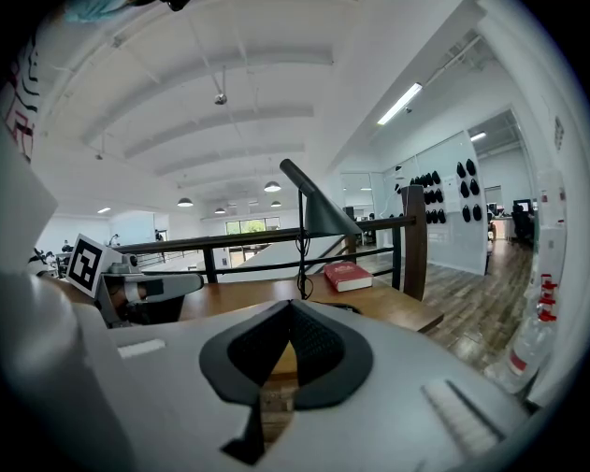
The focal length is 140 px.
Input: How much farther away does the point at column 414, row 255 sit than the point at column 208, row 264? No need to be exact.
Output: ~0.2 m.
Input: How much farther away does the point at column 366, row 159 sit than the point at column 244, row 125? No need to be exact.
Output: ~0.7 m.
Input: I want the one farther from the camera, the point at column 192, row 148 or the point at column 282, row 178.
Output: The point at column 282, row 178.
Input: the depth at the point at column 328, row 190? No need to be exact.
Output: ~3.7 m.
